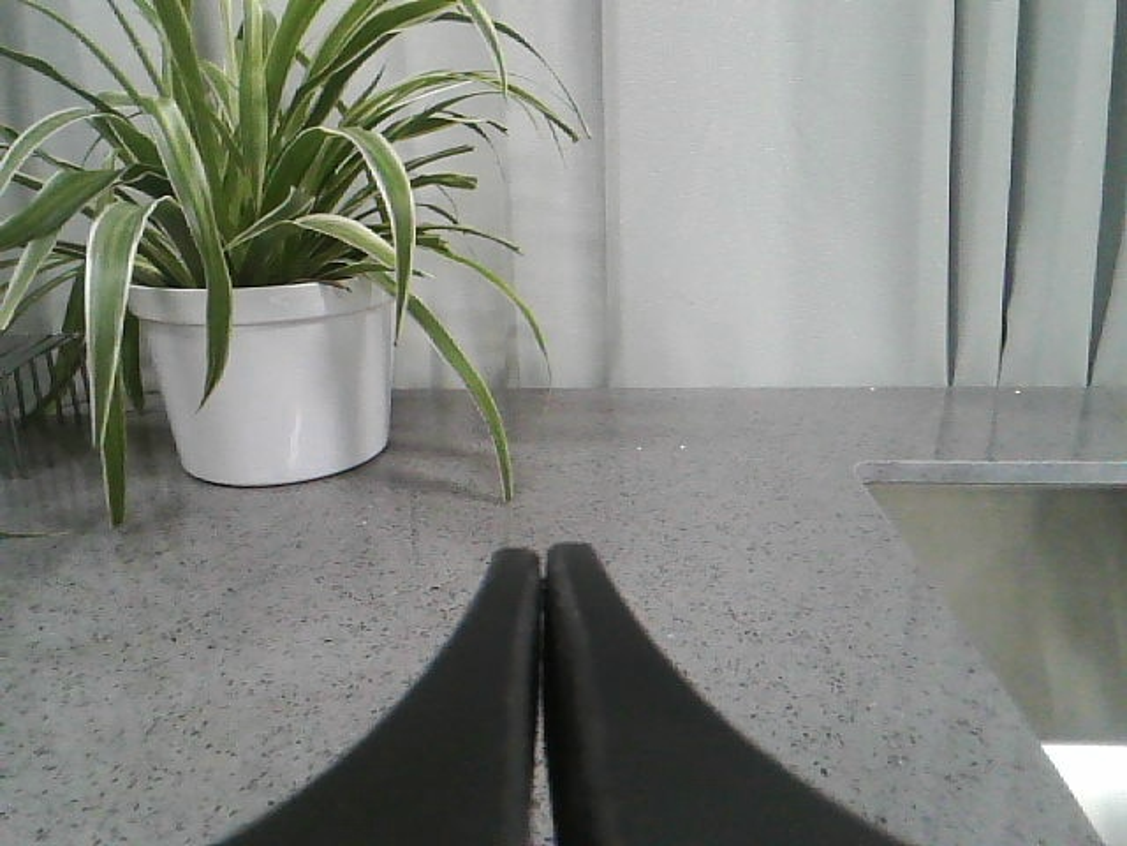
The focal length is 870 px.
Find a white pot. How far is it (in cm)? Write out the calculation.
Location: (265, 378)
Opposite edges: (159, 386), (391, 380)
Apparent size = √((391 - 159)² + (386 - 380)²) = 232 px
Real size ≈ 14.7 cm
Distance = focal length · real size / apparent size = 870 · 14.7 / 232 = 55.1 cm
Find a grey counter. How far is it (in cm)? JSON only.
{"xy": [703, 529], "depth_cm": 48.3}
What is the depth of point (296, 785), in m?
0.297
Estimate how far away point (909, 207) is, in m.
0.697
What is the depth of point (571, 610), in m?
0.097
